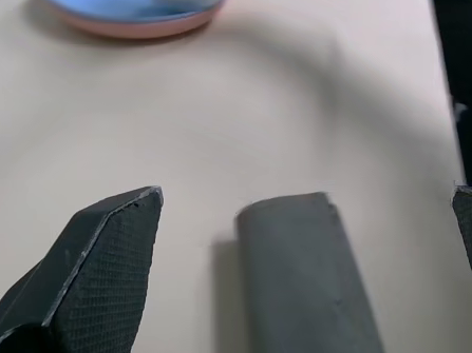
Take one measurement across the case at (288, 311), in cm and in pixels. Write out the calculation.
Physical span: about 5.8 cm
Opposite edges: (246, 316), (368, 303)
Span in the image = sqrt((368 - 246)^2 + (316 - 303)^2) = 123 px
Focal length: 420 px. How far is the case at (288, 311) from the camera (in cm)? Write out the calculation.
Distance = focal length * physical span / span in the image = 420 * 5.8 / 123 = 19.8 cm
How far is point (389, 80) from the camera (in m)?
0.400
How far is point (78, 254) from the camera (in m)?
0.066
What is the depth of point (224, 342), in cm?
20.8
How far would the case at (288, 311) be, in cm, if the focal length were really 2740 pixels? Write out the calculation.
Distance = focal length * physical span / span in the image = 2740 * 5.8 / 123 = 129.2 cm
